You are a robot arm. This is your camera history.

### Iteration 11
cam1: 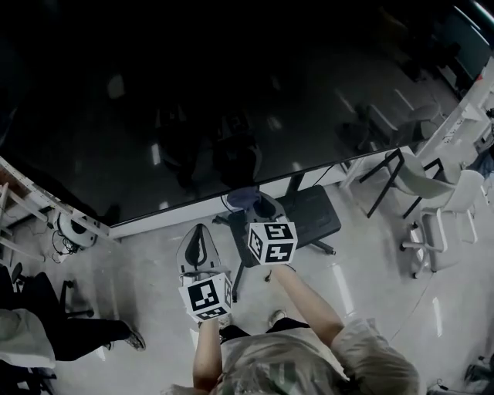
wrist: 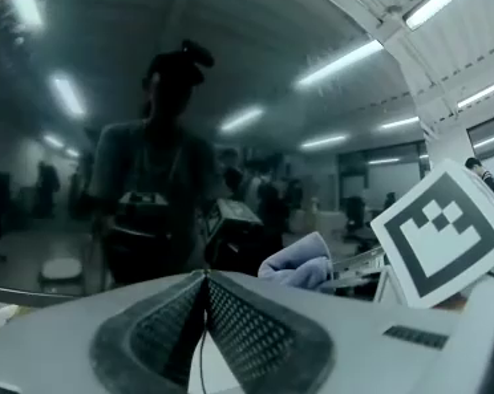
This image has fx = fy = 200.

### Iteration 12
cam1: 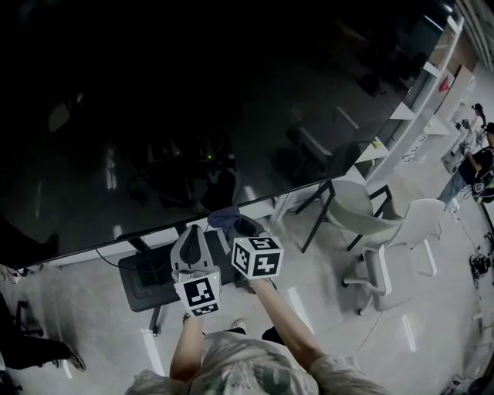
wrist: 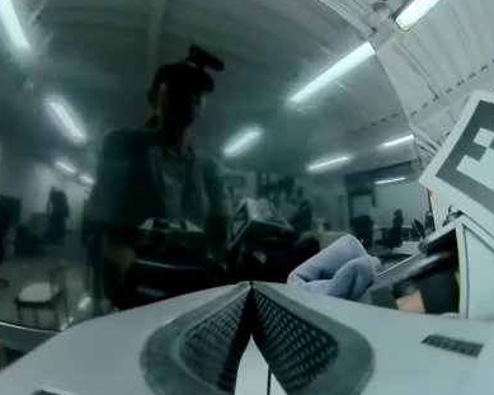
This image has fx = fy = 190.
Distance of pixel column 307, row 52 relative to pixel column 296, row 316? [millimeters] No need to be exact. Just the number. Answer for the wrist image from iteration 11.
2095
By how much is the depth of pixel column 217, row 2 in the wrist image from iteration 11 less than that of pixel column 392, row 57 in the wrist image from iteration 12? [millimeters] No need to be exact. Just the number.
544
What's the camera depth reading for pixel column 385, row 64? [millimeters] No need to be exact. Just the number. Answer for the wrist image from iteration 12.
1691
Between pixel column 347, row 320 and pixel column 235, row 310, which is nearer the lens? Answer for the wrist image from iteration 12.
pixel column 347, row 320
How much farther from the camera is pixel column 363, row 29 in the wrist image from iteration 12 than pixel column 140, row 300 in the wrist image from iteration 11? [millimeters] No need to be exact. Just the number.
1254
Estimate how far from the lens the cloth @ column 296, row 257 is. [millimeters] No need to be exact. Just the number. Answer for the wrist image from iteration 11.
213
